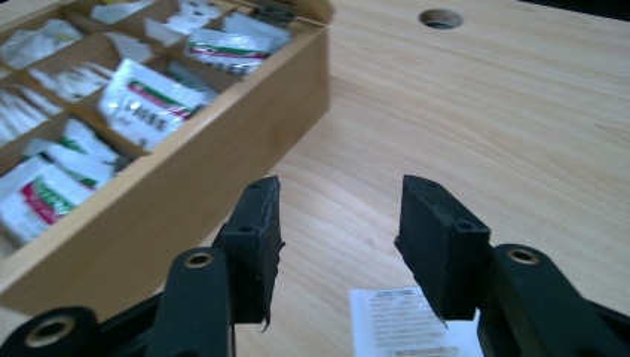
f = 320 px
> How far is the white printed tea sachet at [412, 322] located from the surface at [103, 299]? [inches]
6.3
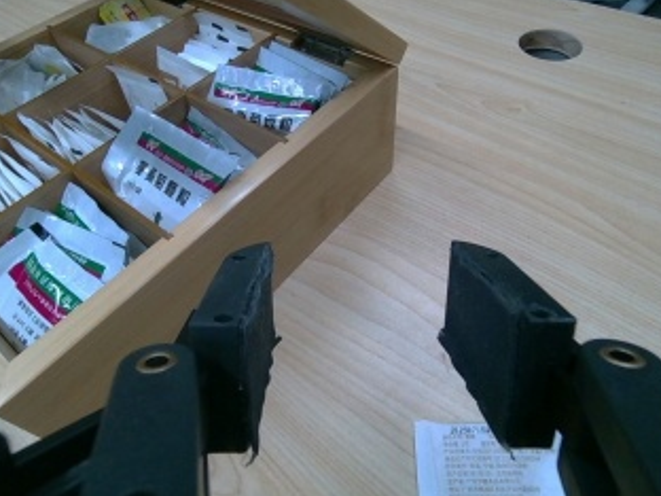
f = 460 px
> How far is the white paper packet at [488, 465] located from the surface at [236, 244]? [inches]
5.5
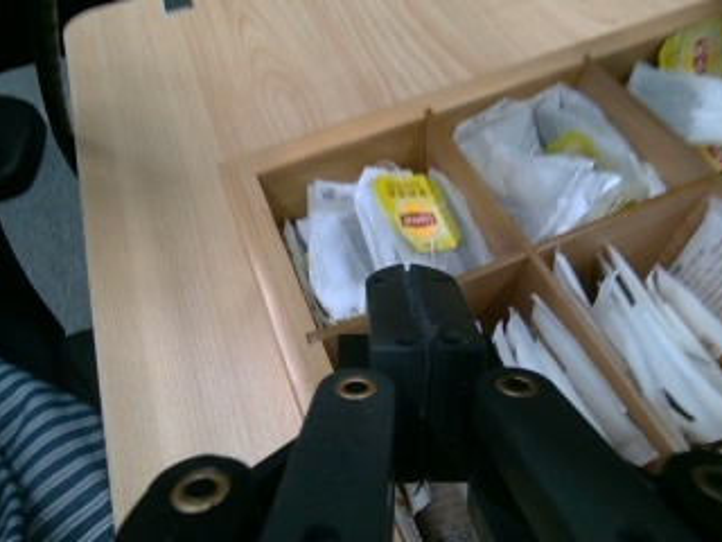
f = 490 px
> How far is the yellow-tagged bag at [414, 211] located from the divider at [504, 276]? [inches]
1.7
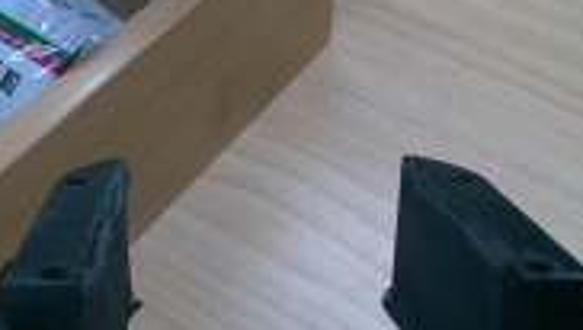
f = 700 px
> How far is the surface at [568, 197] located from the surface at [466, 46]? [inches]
3.1
